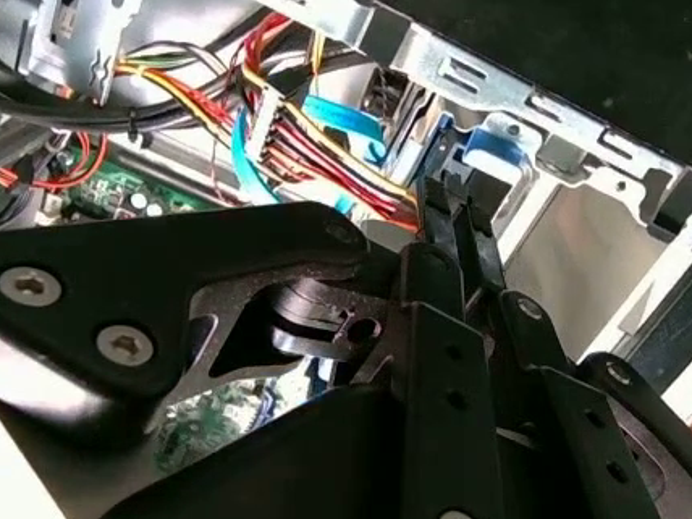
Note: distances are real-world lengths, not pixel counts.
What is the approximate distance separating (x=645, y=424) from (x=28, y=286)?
0.321 feet

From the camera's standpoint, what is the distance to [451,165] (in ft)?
0.61

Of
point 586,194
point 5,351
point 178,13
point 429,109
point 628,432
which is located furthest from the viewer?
point 178,13

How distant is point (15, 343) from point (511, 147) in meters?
0.14

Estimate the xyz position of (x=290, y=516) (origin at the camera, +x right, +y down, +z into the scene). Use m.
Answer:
(-0.006, 0.027, 0.068)

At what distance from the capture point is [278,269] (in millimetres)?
101

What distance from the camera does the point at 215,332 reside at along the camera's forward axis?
0.10 m

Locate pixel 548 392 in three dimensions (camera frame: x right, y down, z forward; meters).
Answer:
(0.032, 0.021, 0.097)

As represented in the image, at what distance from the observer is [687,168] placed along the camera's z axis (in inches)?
6.46

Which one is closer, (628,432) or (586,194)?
(628,432)

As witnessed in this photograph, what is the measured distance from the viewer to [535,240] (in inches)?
13.46

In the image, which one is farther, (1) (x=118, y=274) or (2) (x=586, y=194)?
(2) (x=586, y=194)

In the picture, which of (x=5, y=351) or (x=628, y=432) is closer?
(x=5, y=351)

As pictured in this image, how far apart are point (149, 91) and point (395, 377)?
11.28 inches

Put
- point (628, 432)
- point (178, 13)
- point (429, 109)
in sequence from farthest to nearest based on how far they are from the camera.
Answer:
point (178, 13) > point (429, 109) > point (628, 432)

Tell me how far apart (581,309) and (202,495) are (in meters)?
0.22

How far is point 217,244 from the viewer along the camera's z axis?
0.10 meters

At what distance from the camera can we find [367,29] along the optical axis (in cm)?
15.7

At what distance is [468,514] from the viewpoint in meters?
0.07

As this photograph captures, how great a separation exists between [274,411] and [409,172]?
0.869ft

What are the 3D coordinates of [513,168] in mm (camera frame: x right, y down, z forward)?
(46, -25, 174)

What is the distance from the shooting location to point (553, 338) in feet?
0.41

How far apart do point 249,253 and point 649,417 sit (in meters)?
0.07
